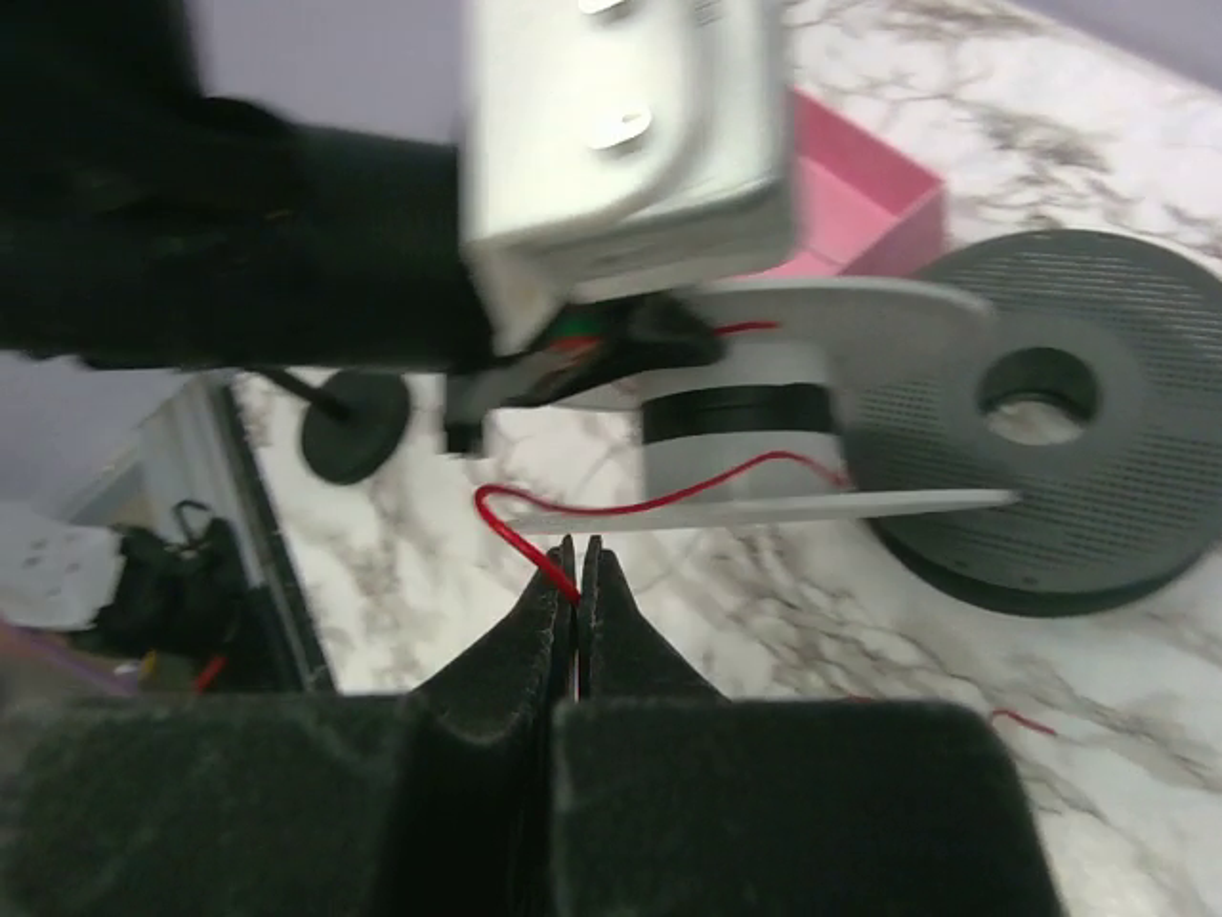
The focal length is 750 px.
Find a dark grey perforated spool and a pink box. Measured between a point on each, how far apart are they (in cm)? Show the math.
Dark grey perforated spool: at (1110, 335), depth ~ 36.9 cm
Pink box: at (871, 205), depth ~ 52.6 cm
Offset across the image ~ 13.5 cm
Depth offset = 52.6 - 36.9 = 15.7 cm
Straight-line distance = sqrt(offset across the image**2 + depth offset**2) = sqrt(13.5**2 + 15.7**2) = 20.7 cm
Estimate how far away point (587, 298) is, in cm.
12.9
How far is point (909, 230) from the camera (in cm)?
44.6
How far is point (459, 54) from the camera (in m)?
0.68
